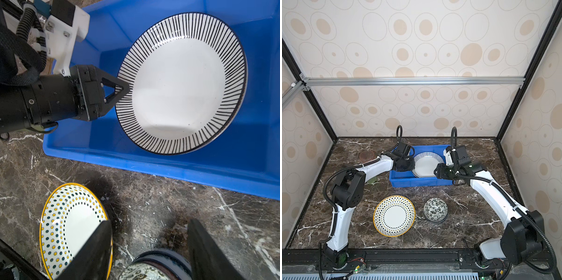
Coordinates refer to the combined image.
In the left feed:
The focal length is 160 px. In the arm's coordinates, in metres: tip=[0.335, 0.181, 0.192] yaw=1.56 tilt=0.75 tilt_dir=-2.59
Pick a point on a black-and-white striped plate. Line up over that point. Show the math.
Black-and-white striped plate: pixel (180, 84)
Where the gripper would land: (197, 187)
Gap right in the picture ≈ -0.014 m
Gap up in the picture ≈ 0.152 m
Picture right, in the arm's axes = (cos(yaw), sin(yaw)) = (cos(1.56), sin(1.56)) = (0.011, 1.000)
Picture up, in the arm's axes = (-sin(yaw), cos(yaw)) = (-1.000, 0.011)
Move = gap right × picture right + gap up × picture up = -0.014 × (0.011, 1.000) + 0.152 × (-1.000, 0.011) = (-0.152, -0.012) m
New position = tip + move = (0.335, 0.181) + (-0.152, -0.012) = (0.183, 0.169) m
Length of the move = √((-0.152)² + (-0.012)²) = 0.152 m
Lined up already (within 0.02 m)? 0.152 ≥ 0.02, so no
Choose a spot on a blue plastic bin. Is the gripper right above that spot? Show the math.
Blue plastic bin: pixel (192, 174)
Where the gripper would land: (197, 187)
Gap right in the picture ≈ 0.011 m, after correcting for the viewing angle (in raw pixels, the point is left of the landing spot)
Gap up in the picture ≈ 0.025 m
Picture right, in the arm's axes = (cos(yaw), sin(yaw)) = (cos(1.56), sin(1.56)) = (0.011, 1.000)
Picture up, in the arm's axes = (-sin(yaw), cos(yaw)) = (-1.000, 0.011)
Move = gap right × picture right + gap up × picture up = 0.011 × (0.011, 1.000) + 0.025 × (-1.000, 0.011) = (-0.025, 0.011) m
New position = tip + move = (0.335, 0.181) + (-0.025, 0.011) = (0.310, 0.192) m
Length of the move = √((-0.025)² + 0.011²) = 0.027 m
Lined up (within 0.02 m)? 0.027 ≥ 0.02, so no
